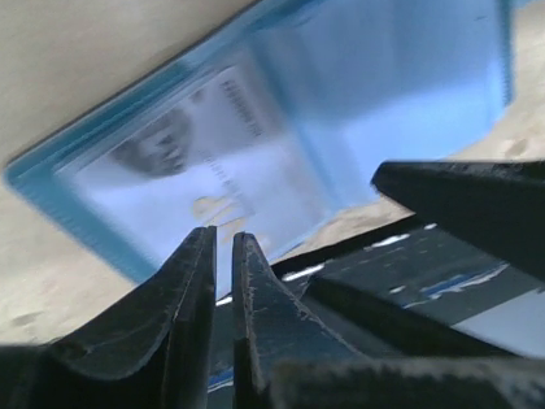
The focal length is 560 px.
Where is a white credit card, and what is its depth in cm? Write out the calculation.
Location: (205, 166)
Edges: (128, 240), (291, 133)
Size in pixels = sqrt((291 - 128)^2 + (240 - 133)^2) = 195 px
Real size: about 6.3 cm
Distance from the camera = focal length * real size / size in pixels = 560 * 6.3 / 195 = 18.1 cm
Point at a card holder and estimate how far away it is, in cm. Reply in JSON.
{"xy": [349, 78], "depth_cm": 17.0}
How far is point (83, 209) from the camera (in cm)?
16.6
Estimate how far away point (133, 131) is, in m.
0.152
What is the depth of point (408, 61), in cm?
17.3
